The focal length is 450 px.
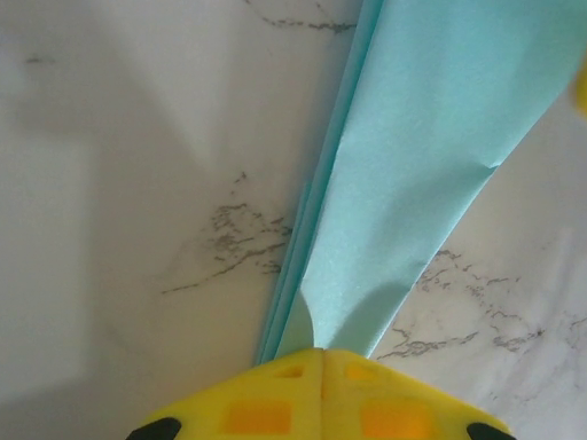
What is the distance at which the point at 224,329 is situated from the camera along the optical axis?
79mm

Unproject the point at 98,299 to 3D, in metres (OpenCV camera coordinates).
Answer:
(-0.028, 0.012, 0.067)

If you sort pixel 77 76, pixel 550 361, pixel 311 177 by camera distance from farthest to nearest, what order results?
pixel 550 361, pixel 311 177, pixel 77 76

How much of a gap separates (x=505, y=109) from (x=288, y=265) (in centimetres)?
6.4

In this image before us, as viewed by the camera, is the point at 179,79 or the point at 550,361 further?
the point at 550,361

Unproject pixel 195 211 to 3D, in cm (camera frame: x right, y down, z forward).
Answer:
(-1.5, -0.1, 7.2)

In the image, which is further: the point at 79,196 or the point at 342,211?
the point at 342,211

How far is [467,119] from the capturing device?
9.7cm

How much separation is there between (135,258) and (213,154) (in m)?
0.020

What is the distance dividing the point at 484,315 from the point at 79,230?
4.14 inches

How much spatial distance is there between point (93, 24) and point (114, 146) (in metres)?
0.015

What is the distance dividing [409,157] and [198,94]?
44 mm

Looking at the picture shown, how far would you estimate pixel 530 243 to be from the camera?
0.420 ft

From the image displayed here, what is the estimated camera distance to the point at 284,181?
7.9 centimetres

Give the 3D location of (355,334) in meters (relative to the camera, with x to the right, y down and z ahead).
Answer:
(0.013, 0.024, 0.094)

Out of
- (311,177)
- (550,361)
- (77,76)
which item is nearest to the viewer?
(77,76)

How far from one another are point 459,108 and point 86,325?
0.081 m

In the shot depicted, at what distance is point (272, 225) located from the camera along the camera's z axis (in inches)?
3.14

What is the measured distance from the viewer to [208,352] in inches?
3.07

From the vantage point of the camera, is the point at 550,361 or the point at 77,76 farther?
the point at 550,361

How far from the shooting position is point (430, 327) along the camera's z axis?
0.110 meters

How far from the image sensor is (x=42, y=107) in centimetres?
5.8

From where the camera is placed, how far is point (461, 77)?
0.304ft
